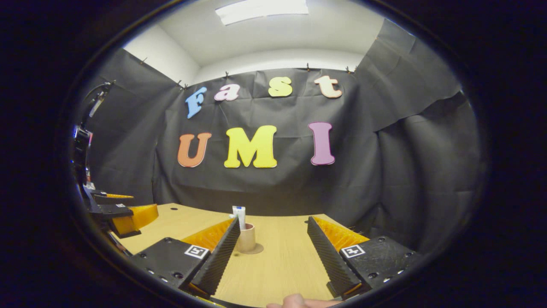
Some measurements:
Between the spot at pixel (329, 112) and the spot at pixel (344, 114), what's the distance?
a) 58 mm
b) 30 mm
c) 113 mm
d) 15 mm
c
What's the depth of the spot at pixel (254, 204) in this frame?
a) 524 mm
b) 222 mm
c) 341 mm
d) 805 mm
d
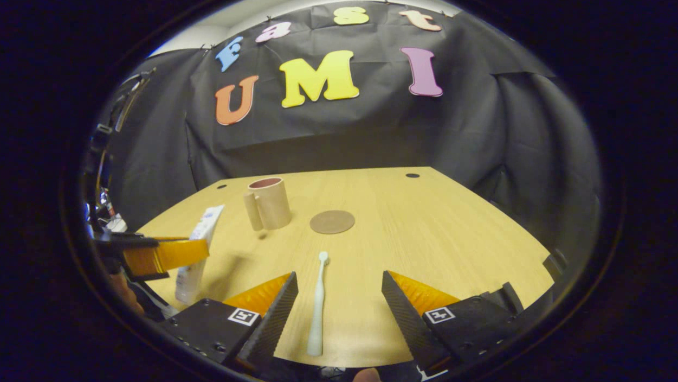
Between the spot at pixel (332, 314) and the spot at pixel (450, 192), what's the distance?
a) 458 mm
b) 213 mm
a
What's the depth of the spot at pixel (458, 275) in this frame?
a) 160 mm
b) 88 mm
c) 290 mm
d) 524 mm
a
